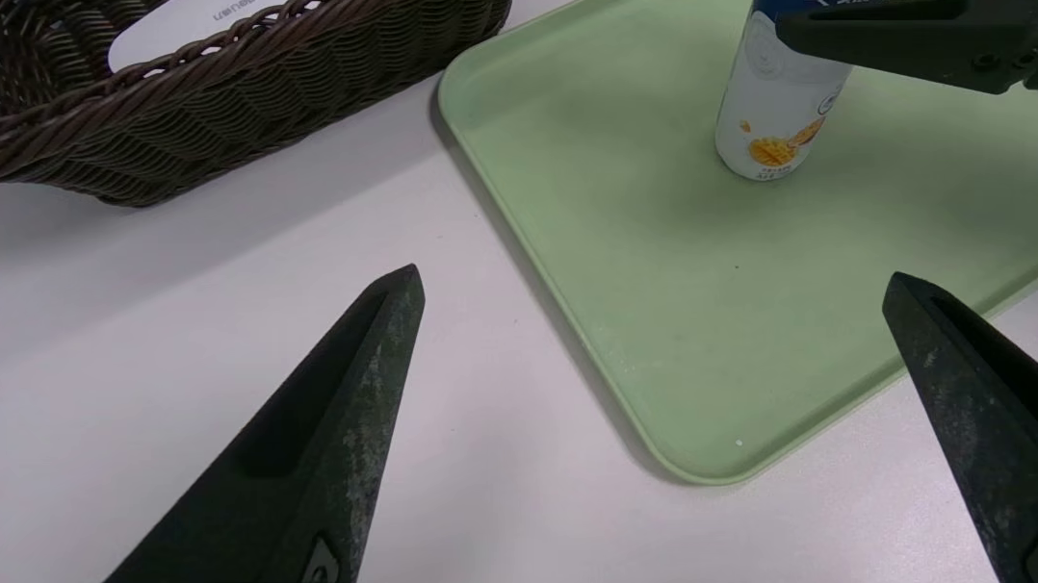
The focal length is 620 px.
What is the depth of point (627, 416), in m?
0.291
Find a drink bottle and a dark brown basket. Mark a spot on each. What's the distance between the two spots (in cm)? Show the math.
Drink bottle: at (792, 74), depth: about 24.7 cm
Dark brown basket: at (229, 84), depth: about 25.8 cm
Difference in the image plane: about 23.3 cm
Depth difference = 25.8 - 24.7 = 1.1 cm
Distance = sqrt(difference in the image plane^2 + depth difference^2) = sqrt(23.3^2 + 1.1^2) = 23.3 cm
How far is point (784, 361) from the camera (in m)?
0.299
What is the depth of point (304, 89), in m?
0.299
